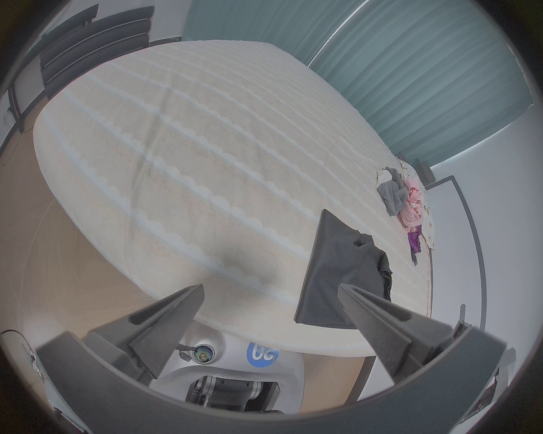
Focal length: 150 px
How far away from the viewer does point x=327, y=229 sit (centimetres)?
Around 26.9 centimeters.
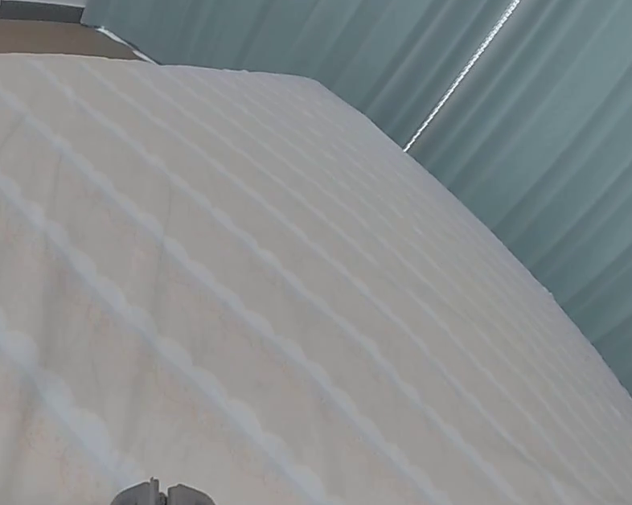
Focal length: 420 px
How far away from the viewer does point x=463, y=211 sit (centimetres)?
Around 112.3 centimeters.
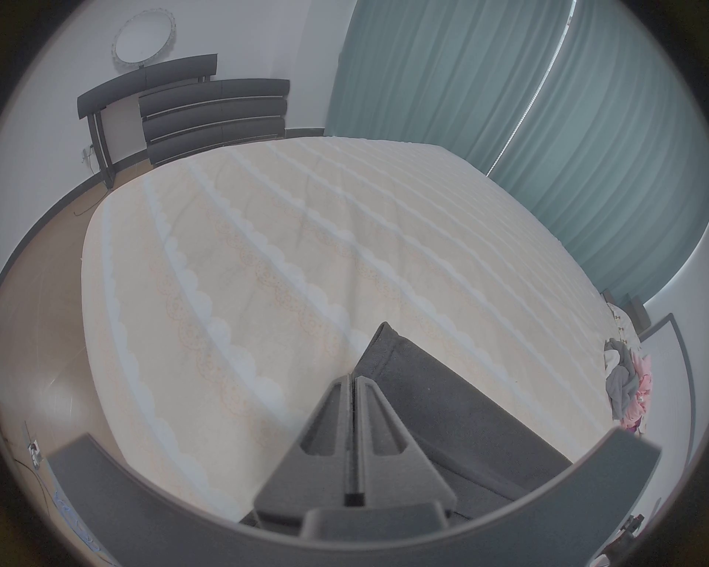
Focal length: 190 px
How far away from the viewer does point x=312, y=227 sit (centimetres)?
Around 20.8 centimeters.
